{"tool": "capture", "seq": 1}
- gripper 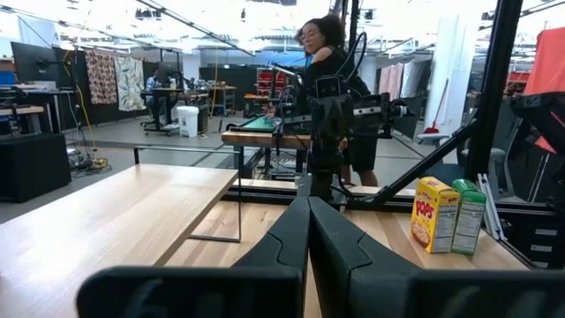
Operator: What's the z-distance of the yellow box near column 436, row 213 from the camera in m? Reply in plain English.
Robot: I'd estimate 0.53 m.
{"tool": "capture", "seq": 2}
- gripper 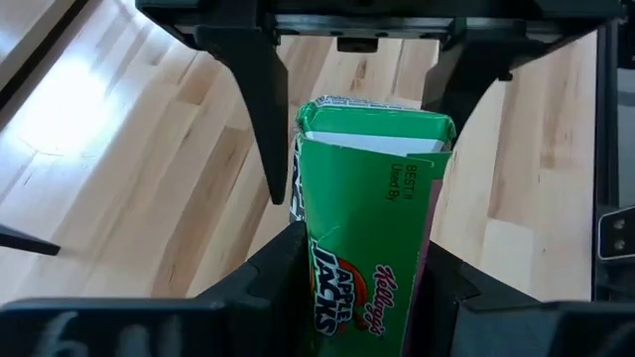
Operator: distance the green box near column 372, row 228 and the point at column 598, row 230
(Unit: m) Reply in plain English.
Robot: Around 0.34 m.
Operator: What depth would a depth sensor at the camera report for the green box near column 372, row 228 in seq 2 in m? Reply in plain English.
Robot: The depth is 0.07 m.
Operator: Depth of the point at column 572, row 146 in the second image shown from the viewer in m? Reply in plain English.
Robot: Close to 0.35 m.
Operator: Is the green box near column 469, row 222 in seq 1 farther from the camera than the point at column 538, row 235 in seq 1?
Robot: No.
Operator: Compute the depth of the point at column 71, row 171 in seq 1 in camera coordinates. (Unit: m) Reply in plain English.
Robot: The camera is 3.34 m from the point at column 71, row 171 in seq 1.
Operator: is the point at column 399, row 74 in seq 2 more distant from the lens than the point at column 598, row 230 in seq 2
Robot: Yes.
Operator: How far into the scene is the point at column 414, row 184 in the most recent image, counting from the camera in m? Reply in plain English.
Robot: It's roughly 0.06 m from the lens.
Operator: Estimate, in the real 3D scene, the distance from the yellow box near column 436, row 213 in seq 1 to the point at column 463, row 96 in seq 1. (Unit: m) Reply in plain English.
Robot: It comes to 4.27 m.
